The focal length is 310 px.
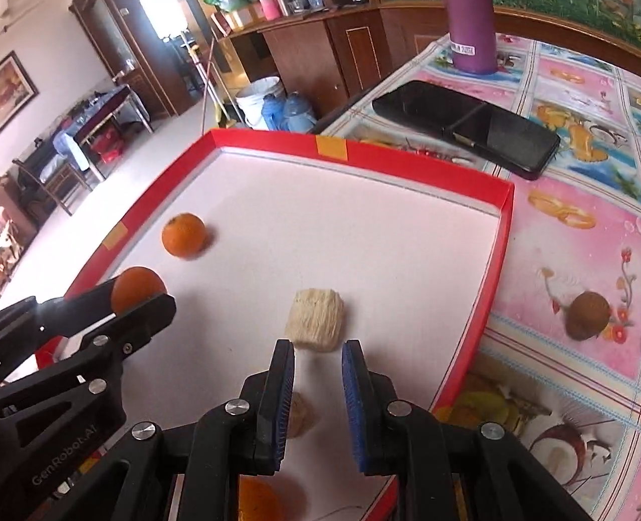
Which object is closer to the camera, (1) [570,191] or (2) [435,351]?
(2) [435,351]

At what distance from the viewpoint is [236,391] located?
14.0cm

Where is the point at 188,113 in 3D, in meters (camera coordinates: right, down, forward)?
(-1.439, -1.630, 2.898)

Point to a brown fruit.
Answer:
(588, 315)

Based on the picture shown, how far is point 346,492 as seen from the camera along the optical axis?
0.103 meters

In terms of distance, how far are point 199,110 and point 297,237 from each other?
3309 millimetres

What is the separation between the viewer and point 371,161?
192 millimetres

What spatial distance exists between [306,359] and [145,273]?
0.093 meters

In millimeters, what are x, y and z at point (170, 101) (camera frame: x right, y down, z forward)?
(-1677, -1811, 2837)

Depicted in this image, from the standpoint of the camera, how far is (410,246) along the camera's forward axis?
6.51 inches

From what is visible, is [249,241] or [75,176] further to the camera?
[75,176]

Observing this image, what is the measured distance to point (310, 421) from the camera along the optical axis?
125mm

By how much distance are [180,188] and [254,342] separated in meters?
0.174

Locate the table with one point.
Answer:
(583,171)

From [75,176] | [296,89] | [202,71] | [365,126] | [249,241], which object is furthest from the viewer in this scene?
[75,176]

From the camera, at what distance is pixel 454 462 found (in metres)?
0.061

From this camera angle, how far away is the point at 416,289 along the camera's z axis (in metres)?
0.151

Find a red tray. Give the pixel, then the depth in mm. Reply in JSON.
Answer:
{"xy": [500, 256], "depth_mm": 122}

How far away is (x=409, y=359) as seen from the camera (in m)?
0.132

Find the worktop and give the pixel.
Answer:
(583, 256)

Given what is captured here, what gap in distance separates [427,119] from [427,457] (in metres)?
0.248
